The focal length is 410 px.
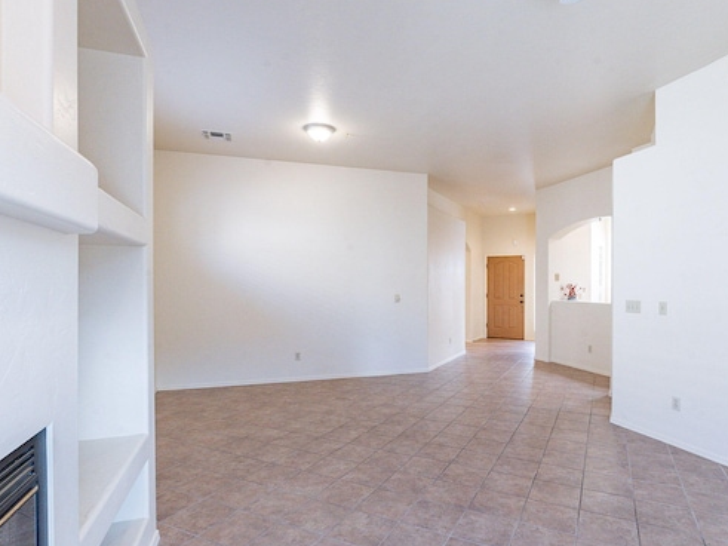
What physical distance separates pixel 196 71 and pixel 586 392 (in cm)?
532

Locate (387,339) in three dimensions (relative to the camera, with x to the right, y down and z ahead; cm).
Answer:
(37, 97, 596)

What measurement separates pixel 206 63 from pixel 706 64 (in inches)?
148

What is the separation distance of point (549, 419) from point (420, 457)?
1.64m

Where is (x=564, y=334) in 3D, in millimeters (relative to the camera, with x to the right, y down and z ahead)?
(3290, 1008, 6449)

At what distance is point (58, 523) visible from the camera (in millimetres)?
1123

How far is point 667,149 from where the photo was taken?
3225mm

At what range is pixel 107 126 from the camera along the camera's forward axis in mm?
1972

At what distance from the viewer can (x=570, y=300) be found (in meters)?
6.49

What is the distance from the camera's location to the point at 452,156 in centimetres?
518

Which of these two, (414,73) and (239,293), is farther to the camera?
(239,293)

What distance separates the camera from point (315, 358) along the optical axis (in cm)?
571

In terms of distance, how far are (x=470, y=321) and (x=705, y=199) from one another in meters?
6.85

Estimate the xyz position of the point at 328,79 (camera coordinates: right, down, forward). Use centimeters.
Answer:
(-27, -155, 329)

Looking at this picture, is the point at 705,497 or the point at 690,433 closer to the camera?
the point at 705,497

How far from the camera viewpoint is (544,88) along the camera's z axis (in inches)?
129

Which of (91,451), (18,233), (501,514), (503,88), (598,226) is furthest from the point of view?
(598,226)

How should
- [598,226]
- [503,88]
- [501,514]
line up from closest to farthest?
1. [501,514]
2. [503,88]
3. [598,226]

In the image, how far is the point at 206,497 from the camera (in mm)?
2634

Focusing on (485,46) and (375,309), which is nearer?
(485,46)

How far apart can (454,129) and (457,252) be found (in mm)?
3613

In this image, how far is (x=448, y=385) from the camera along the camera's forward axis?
17.7 feet

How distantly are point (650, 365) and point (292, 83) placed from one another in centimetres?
386
